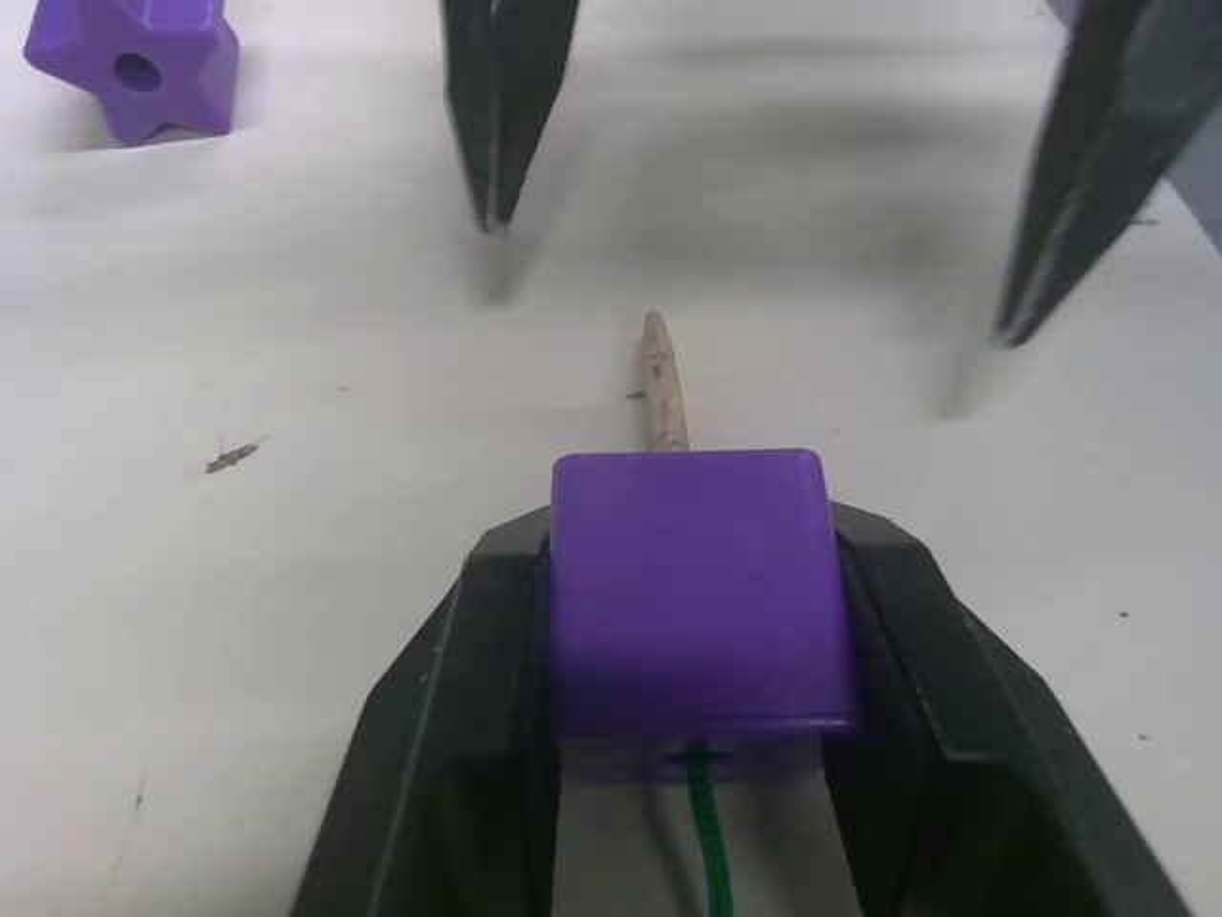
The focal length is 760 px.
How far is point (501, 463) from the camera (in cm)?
10.7
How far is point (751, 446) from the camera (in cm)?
10.8
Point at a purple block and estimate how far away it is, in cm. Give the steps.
Pixel: (697, 589)
Edges: (553, 597), (841, 591)
Apparent span = √((841 − 553)² + (597 − 591)²) = 288 px
Actual span ≈ 2.7 cm
Distance = focal length × actual span ÷ apparent span = 760 × 2.7 ÷ 288 = 7.1 cm
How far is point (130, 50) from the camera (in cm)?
13.2
